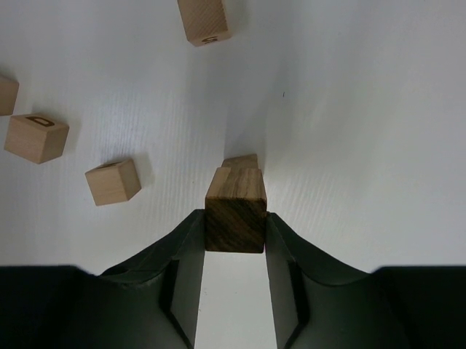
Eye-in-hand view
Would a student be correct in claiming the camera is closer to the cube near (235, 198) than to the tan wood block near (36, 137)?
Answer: Yes
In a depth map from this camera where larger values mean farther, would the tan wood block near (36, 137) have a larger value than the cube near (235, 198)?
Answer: Yes
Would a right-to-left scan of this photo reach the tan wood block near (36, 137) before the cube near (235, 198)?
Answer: No
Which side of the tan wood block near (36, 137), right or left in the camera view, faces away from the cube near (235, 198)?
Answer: Left
